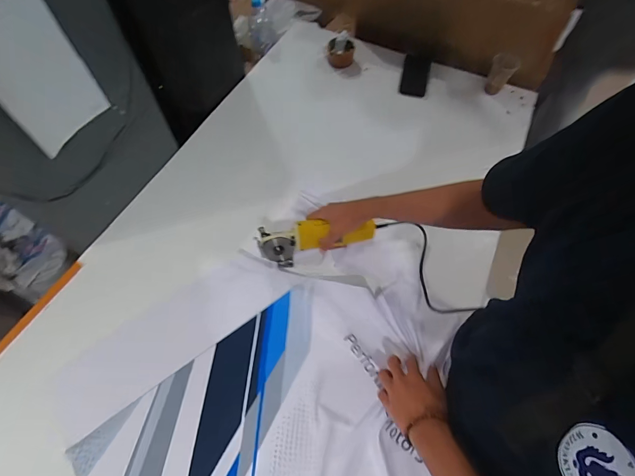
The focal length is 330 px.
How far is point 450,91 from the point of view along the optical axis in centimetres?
93.8

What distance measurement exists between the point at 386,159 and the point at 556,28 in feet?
1.755

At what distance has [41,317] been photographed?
2.127 ft

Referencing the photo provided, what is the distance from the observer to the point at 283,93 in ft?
3.040

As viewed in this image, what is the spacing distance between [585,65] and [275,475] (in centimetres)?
134.3

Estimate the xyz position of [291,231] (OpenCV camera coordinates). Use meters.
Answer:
(-0.052, -0.013, 0.659)

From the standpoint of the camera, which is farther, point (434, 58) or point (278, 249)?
point (434, 58)

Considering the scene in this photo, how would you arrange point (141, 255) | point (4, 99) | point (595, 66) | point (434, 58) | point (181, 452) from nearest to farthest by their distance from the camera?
point (4, 99) < point (181, 452) < point (141, 255) < point (434, 58) < point (595, 66)

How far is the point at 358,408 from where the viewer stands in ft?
1.904

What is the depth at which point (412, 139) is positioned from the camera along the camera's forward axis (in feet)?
3.392

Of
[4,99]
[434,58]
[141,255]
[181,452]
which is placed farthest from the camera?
[434,58]

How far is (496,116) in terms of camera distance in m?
0.919

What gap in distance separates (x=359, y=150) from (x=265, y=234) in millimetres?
515

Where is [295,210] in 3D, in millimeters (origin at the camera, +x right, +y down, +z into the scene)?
(-50, -64, 757)

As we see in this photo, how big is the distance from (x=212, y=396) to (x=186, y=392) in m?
0.046

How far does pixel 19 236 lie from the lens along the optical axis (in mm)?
1356

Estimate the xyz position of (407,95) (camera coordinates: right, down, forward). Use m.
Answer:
(0.258, -0.411, 0.952)

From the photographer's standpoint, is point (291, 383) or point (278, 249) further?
point (278, 249)

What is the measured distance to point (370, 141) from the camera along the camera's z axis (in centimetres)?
102.7

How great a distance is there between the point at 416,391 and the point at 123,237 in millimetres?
648

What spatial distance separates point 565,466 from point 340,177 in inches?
34.58

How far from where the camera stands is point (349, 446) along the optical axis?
55.8 cm

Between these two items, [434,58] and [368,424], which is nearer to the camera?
[368,424]
